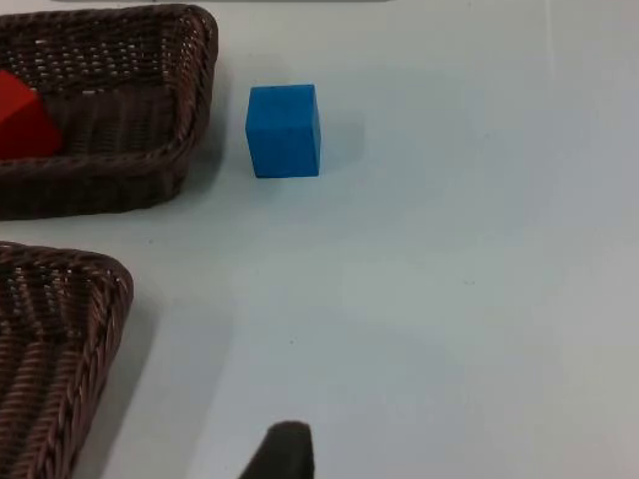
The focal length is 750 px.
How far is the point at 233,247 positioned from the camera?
0.53 meters

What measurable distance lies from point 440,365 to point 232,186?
221 mm

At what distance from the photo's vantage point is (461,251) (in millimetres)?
510

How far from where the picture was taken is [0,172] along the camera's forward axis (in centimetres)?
50.5

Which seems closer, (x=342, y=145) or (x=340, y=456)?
(x=340, y=456)

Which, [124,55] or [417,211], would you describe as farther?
[124,55]

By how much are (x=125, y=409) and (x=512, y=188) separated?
30.7 cm

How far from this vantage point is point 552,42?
2.176 ft

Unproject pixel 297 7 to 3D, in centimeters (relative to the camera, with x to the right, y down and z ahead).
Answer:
(-2.1, -22.4, 73.8)

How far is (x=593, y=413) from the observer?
41.9 cm

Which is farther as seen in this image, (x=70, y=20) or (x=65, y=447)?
(x=70, y=20)

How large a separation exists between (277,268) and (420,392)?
13.6 centimetres

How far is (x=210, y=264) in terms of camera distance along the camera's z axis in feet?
1.71

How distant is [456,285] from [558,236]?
83mm

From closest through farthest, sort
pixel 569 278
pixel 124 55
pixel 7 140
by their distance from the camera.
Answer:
pixel 569 278, pixel 7 140, pixel 124 55

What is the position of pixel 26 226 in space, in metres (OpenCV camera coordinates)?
(-0.215, -0.009, 0.563)

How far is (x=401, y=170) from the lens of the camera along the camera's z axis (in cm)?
57.0

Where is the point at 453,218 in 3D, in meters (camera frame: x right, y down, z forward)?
(0.095, -0.015, 0.530)

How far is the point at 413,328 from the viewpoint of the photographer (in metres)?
0.47

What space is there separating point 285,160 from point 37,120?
182 mm

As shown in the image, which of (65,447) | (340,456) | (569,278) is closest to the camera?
(65,447)

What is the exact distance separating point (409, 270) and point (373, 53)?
256 mm

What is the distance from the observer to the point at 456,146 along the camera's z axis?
0.58 m
